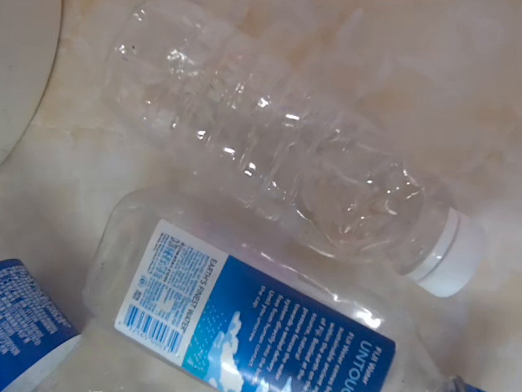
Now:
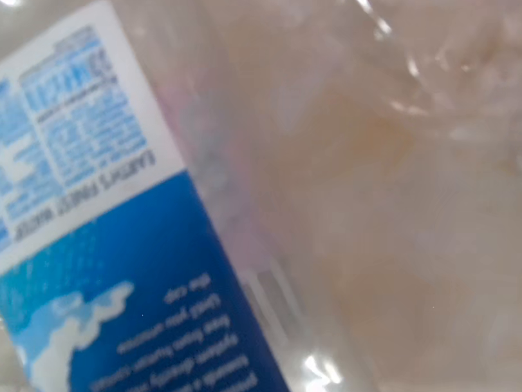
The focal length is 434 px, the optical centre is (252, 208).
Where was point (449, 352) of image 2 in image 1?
hidden
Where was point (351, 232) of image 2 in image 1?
hidden
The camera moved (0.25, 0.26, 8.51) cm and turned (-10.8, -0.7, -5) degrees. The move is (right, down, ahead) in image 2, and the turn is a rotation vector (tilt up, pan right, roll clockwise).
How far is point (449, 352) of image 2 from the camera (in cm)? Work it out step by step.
In image 1: hidden, so can't triangulate
Depth by eye ≈ 11.4 cm
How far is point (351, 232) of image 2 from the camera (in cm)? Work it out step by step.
In image 1: hidden, so can't triangulate
Depth by eye ≈ 11.4 cm
